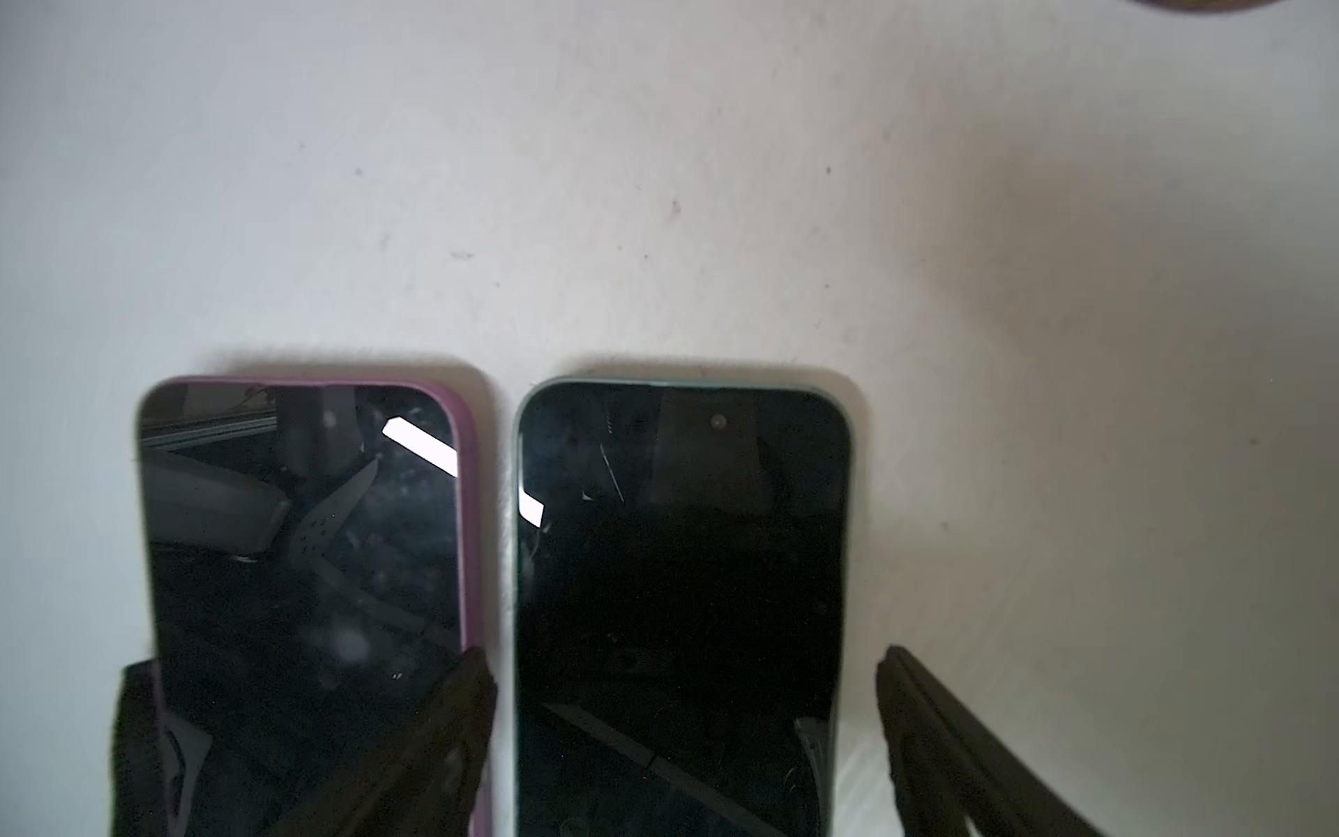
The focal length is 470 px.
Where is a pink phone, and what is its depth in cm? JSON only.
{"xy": [305, 579], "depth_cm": 10.4}
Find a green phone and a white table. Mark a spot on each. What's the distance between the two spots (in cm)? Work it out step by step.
Green phone: at (682, 579), depth ~ 10.4 cm
White table: at (653, 181), depth ~ 10.4 cm
Gap in the image plane ~ 8.3 cm
Depth gap = 10.4 - 10.4 = 0.0 cm
Distance = sqrt(gap in the image plane**2 + depth gap**2) = sqrt(8.3**2 + 0.0**2) = 8.3 cm
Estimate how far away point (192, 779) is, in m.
0.107
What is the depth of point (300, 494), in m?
0.102
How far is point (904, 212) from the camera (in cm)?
10.5
